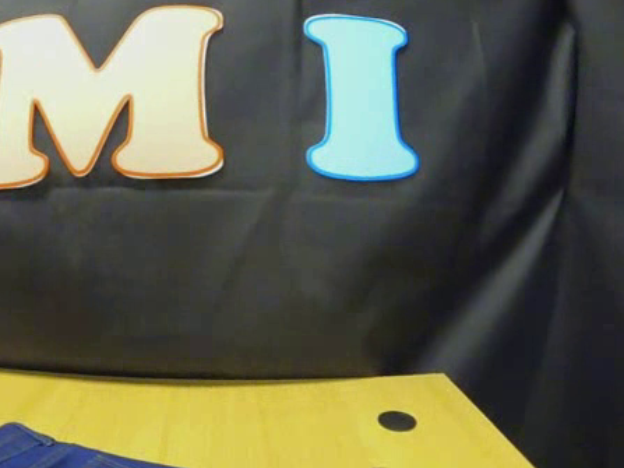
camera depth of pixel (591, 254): 72.5 centimeters
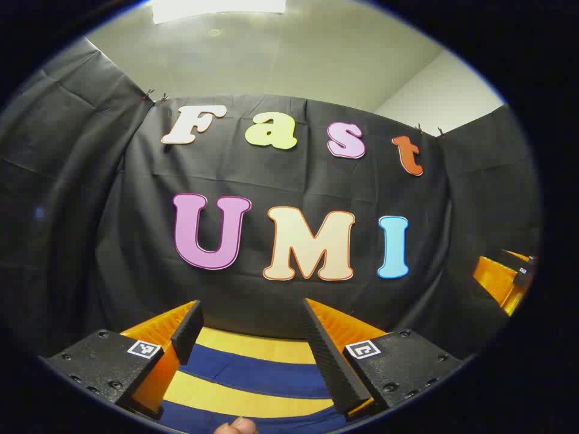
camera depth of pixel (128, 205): 58.7 centimeters
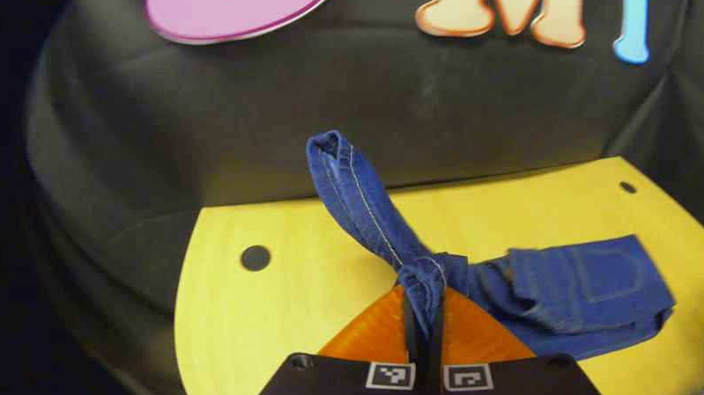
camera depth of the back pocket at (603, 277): 27.3 centimeters
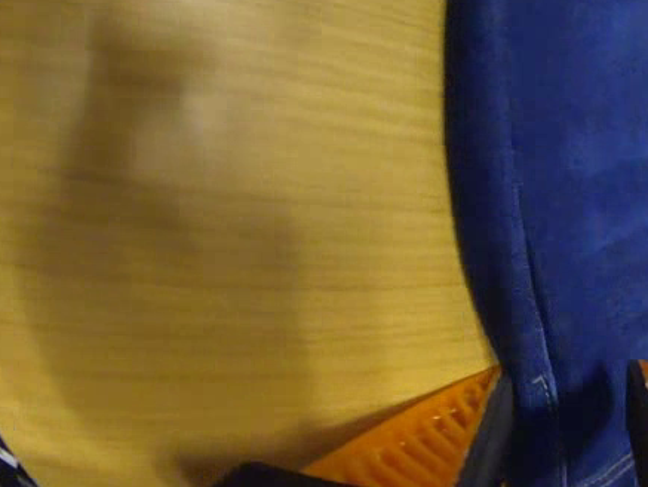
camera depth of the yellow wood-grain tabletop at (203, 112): 9.5 centimeters
